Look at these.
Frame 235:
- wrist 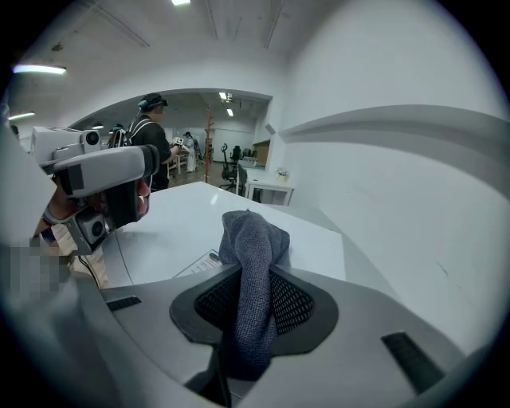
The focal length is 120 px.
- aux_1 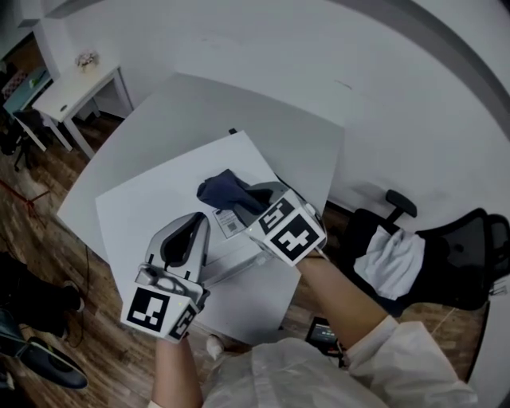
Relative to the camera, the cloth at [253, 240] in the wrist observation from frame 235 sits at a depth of 11.0 centimeters.
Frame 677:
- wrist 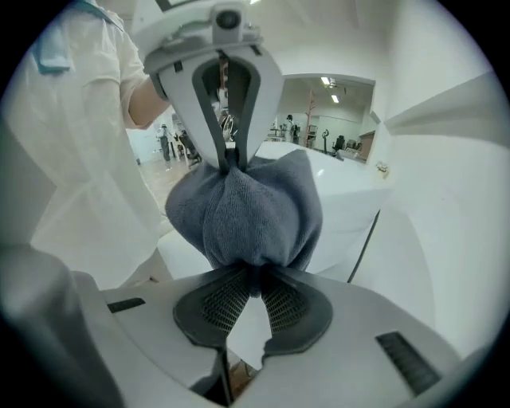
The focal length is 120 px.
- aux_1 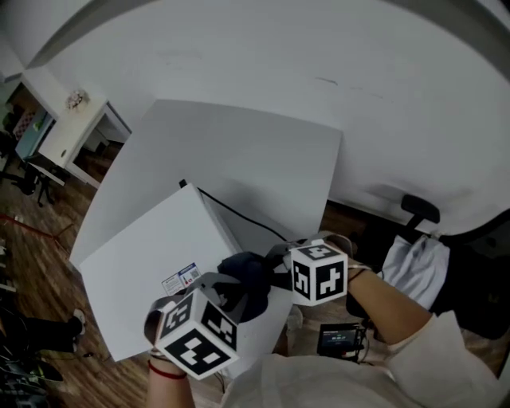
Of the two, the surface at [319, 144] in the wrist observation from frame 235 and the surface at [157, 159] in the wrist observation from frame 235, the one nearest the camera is the surface at [157, 159] in the wrist observation from frame 235.
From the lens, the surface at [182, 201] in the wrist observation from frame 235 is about 26.0 centimeters away.
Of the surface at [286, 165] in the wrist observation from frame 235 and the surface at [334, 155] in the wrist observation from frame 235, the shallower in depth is the surface at [334, 155] in the wrist observation from frame 235.
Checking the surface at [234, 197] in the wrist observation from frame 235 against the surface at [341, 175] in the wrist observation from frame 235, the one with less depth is the surface at [234, 197] in the wrist observation from frame 235.
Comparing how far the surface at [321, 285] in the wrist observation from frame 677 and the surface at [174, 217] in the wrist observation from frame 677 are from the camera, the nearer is the surface at [321, 285] in the wrist observation from frame 677.
